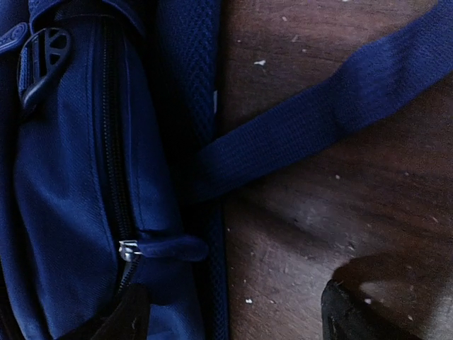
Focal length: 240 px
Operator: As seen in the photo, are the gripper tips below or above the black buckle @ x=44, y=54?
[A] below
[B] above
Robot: A
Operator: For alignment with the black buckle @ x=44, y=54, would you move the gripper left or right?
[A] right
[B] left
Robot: B
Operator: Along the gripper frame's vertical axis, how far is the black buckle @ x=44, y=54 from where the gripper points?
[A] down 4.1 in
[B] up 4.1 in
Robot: B
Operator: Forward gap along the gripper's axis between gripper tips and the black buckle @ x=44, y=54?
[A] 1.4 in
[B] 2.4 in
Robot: A
